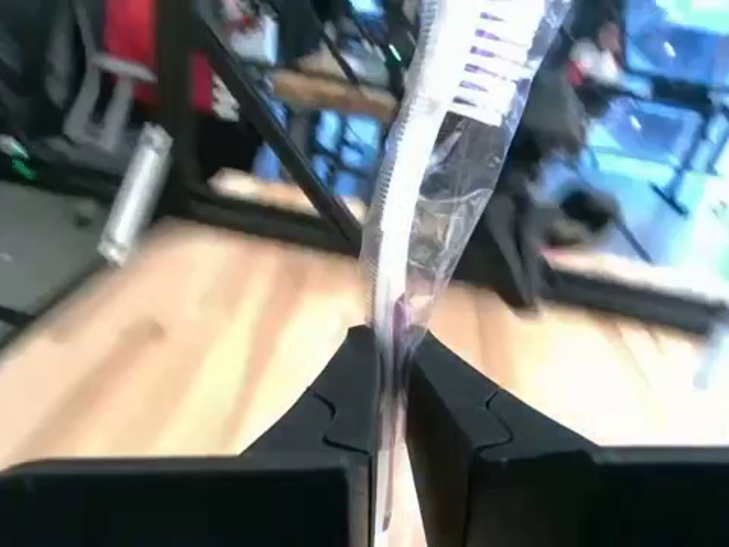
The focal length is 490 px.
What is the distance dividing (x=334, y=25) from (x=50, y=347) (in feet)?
5.332

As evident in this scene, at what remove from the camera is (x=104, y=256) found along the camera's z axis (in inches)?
19.40

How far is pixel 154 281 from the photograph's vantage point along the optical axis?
1.552ft

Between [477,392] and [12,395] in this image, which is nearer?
[477,392]

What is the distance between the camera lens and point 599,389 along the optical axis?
45.6 cm

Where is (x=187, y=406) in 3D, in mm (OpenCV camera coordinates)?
(-127, 95, 351)

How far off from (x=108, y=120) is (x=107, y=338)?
5.992 feet

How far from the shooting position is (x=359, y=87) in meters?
1.521

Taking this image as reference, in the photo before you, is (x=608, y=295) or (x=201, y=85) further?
(x=608, y=295)

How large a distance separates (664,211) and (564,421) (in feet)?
12.689

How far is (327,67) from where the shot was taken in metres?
1.640

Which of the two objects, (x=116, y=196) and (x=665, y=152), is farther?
(x=665, y=152)

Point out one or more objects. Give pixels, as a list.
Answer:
- wrapped toothbrush (432, 183)

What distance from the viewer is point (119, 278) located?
1.534ft

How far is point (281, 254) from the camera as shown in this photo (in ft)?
1.856

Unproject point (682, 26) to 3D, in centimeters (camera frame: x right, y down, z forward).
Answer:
(238.5, -185.2, 372.8)

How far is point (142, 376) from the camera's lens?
367 millimetres

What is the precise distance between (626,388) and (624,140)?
4199 millimetres
